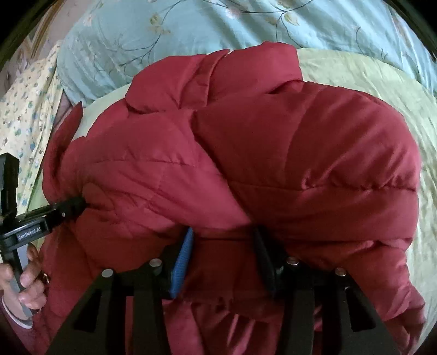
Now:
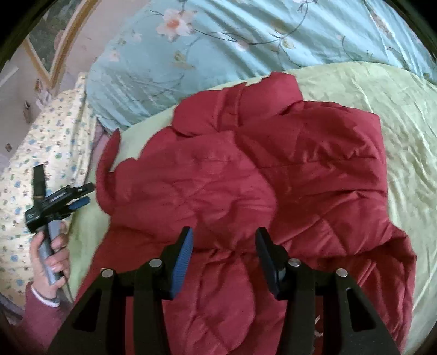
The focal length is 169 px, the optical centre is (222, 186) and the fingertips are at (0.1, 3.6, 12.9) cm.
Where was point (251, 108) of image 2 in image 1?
[231, 79]
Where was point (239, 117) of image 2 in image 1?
[211, 89]
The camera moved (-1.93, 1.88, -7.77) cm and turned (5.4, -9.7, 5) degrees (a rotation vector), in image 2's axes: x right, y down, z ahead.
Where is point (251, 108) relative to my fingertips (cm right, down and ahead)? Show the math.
In image 1: (231, 79)
Lens distortion: too large to triangulate
Depth ≈ 24.3 cm
Right of the camera ≈ 4.7 cm
Down from the camera ≈ -12.3 cm
Offset = (right, down, depth) − fingertips = (4.7, -12.3, 24.3) − (0.1, 3.6, 12.9) = (4.6, -15.9, 11.4) cm
Between the fingers? no
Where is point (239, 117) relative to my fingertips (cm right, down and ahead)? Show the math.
In image 1: (211, 89)
Lens distortion: too large to triangulate
Depth ≈ 25.4 cm
Right of the camera ≈ 2.8 cm
Down from the camera ≈ -11.2 cm
Offset = (right, down, depth) − fingertips = (2.8, -11.2, 25.4) − (0.1, 3.6, 12.9) = (2.7, -14.8, 12.5) cm
Between the fingers? no
